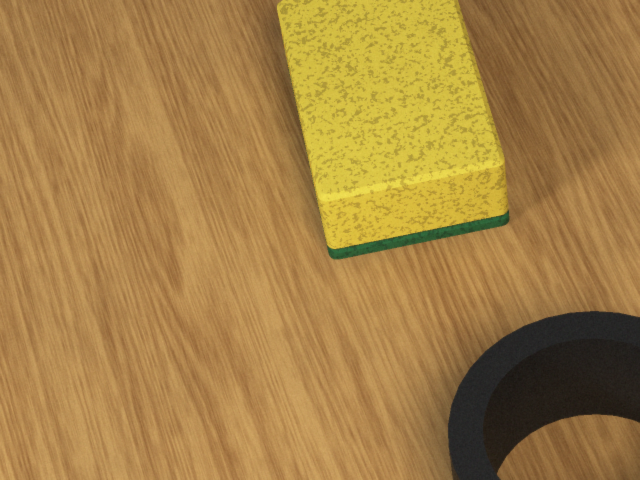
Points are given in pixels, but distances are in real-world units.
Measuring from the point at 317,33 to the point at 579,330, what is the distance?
7.60 inches

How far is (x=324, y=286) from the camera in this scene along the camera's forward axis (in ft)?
2.855

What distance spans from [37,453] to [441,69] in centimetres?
22.2

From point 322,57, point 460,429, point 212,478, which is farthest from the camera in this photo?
point 322,57

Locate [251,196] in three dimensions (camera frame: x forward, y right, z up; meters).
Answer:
(0.905, -0.028, 0.018)

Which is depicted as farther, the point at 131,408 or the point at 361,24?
the point at 361,24

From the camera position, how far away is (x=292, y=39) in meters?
0.903

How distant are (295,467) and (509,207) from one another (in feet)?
0.480

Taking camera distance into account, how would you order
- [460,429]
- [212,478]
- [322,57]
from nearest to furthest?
1. [460,429]
2. [212,478]
3. [322,57]

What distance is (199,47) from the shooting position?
962 mm

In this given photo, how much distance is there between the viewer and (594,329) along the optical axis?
2.567ft

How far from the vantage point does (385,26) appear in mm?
901

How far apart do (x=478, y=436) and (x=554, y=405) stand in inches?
2.33

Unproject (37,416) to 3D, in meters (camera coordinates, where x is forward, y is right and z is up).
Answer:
(0.847, -0.109, -0.068)

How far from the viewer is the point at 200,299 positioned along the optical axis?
874mm

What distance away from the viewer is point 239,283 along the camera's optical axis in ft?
2.875

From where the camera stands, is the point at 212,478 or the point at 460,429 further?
the point at 212,478

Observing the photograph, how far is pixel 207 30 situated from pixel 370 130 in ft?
0.437

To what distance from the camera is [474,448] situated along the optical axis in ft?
2.482

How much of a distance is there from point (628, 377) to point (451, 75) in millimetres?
156

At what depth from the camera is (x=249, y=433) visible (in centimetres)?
83.0

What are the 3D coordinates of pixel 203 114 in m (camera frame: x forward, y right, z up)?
(0.937, -0.050, 0.054)
